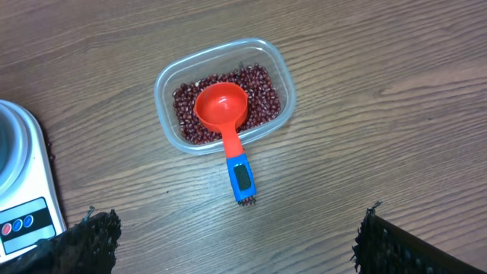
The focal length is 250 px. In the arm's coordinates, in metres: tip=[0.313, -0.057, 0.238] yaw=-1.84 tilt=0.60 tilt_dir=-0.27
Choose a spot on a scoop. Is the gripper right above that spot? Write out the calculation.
Scoop: at (222, 101)
Going straight down, the gripper lands at: (241, 196)
Error right in the image: about -0.027 m
Error up in the image: about 0.116 m
Image right, in the arm's axes = (cos(yaw), sin(yaw)) = (cos(-1.84), sin(-1.84)) = (-0.266, -0.964)
Image up, in the arm's axes = (-sin(yaw), cos(yaw)) = (0.964, -0.266)
Move = error right * image right + error up * image up = -0.027 * (-0.266, -0.964) + 0.116 * (0.964, -0.266) = (0.119, -0.005) m
Goal = tip + move = (0.313, -0.057) + (0.119, -0.005) = (0.432, -0.062) m
Distance to move = sqrt(0.119^2 + (-0.005)^2) = 0.119 m
Lined up (within 0.02 m)? 0.119 >= 0.02, so no
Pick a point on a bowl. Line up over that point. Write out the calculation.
Bowl: at (246, 52)
Going straight down, the gripper lands at: (241, 196)
Error right in the image: about 0.004 m
Error up in the image: about 0.173 m
Image right, in the arm's axes = (cos(yaw), sin(yaw)) = (cos(-1.84), sin(-1.84)) = (-0.266, -0.964)
Image up, in the arm's axes = (-sin(yaw), cos(yaw)) = (0.964, -0.266)
Move = error right * image right + error up * image up = 0.004 * (-0.266, -0.964) + 0.173 * (0.964, -0.266) = (0.166, -0.050) m
Goal = tip + move = (0.313, -0.057) + (0.166, -0.050) = (0.479, -0.107) m
Distance to move = sqrt(0.166^2 + (-0.050)^2) = 0.173 m
Lined up to begin with (within 0.02 m)? 0.173 >= 0.02, so no
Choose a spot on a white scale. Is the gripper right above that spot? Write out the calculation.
White scale: at (31, 218)
Going straight down, the gripper lands at: (241, 196)
Error right in the image: about -0.275 m
Error up in the image: about -0.035 m
Image right, in the arm's axes = (cos(yaw), sin(yaw)) = (cos(-1.84), sin(-1.84)) = (-0.266, -0.964)
Image up, in the arm's axes = (-sin(yaw), cos(yaw)) = (0.964, -0.266)
Move = error right * image right + error up * image up = -0.275 * (-0.266, -0.964) + (-0.035) * (0.964, -0.266) = (0.039, 0.274) m
Goal = tip + move = (0.313, -0.057) + (0.039, 0.274) = (0.352, 0.217) m
Distance to move = sqrt(0.039^2 + 0.274^2) = 0.277 m
Lined up (within 0.02 m)? 0.277 >= 0.02, so no
